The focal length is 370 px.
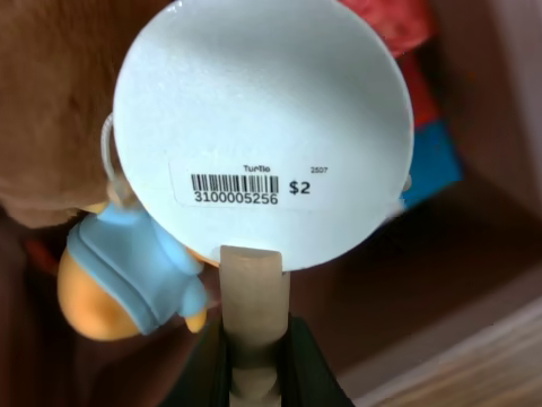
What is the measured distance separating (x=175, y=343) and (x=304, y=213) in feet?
0.432

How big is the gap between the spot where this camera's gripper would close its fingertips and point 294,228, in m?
0.035

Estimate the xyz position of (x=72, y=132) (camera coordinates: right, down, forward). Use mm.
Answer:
(-48, -17, 87)

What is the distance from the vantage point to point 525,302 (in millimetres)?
106

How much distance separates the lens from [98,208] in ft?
0.368

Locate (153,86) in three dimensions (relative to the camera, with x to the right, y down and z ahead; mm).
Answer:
(-23, -22, 69)

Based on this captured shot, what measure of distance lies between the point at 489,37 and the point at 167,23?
3.41 inches

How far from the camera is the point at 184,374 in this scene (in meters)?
0.064

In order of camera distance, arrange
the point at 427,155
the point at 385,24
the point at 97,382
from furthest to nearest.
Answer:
1. the point at 97,382
2. the point at 427,155
3. the point at 385,24

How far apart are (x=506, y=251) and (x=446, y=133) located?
4.4cm

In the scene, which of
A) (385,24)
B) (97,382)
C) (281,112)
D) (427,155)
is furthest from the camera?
(97,382)

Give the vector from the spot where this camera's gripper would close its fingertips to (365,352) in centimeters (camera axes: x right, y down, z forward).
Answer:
(3.3, 1.2, 1.9)

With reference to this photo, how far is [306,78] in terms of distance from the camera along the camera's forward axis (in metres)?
0.065

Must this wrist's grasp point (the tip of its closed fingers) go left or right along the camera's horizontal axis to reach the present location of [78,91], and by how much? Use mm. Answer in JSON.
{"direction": "left", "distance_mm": 40}

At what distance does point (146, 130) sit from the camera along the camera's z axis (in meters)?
0.073

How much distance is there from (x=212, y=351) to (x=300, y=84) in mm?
54

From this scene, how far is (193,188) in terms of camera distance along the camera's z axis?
0.252 ft

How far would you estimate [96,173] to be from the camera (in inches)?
3.81

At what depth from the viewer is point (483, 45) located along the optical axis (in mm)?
103

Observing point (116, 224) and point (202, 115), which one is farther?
point (116, 224)

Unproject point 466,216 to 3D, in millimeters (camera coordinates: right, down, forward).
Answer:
(79, 5, 150)

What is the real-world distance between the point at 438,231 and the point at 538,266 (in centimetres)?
4.5

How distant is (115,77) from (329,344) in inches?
4.07

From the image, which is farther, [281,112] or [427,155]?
[427,155]

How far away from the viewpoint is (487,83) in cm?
10.8

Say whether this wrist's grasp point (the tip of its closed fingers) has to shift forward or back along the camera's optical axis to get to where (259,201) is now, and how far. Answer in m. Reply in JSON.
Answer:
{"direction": "back", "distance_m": 0.019}

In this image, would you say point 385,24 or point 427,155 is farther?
point 427,155
